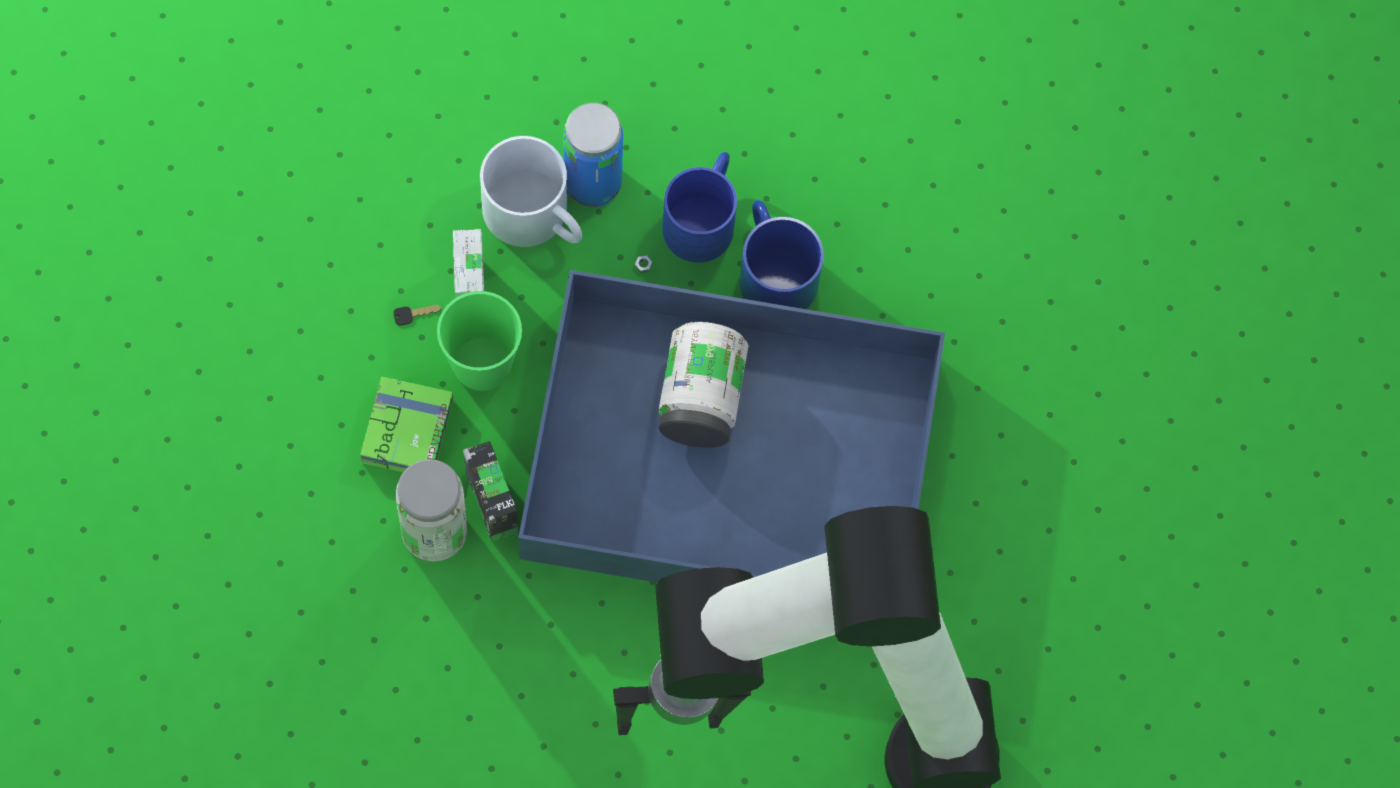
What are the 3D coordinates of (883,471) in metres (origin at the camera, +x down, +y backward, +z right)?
(0.082, -3.567, 0.194)

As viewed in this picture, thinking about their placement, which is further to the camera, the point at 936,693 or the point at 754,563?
the point at 754,563

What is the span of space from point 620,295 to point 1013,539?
49.0cm

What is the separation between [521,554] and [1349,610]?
2.850ft

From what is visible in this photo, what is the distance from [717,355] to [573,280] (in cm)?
17.9

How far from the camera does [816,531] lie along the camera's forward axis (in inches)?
139.46

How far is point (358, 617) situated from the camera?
3.497 meters

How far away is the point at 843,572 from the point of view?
2.781 m

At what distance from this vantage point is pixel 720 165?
360.6 centimetres

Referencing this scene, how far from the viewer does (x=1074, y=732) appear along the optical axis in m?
3.482

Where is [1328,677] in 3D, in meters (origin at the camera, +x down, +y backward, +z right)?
(0.295, -3.511, 0.654)

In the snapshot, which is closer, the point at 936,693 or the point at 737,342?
the point at 936,693

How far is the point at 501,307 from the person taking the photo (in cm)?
352.9

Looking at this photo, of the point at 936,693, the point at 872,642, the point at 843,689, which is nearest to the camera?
the point at 872,642

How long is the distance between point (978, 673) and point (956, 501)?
18.8 centimetres

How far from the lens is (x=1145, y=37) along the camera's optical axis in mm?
3753

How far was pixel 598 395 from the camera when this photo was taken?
3.585 m

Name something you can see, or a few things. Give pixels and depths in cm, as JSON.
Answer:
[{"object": "box", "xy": [490, 491], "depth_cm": 346.8}]
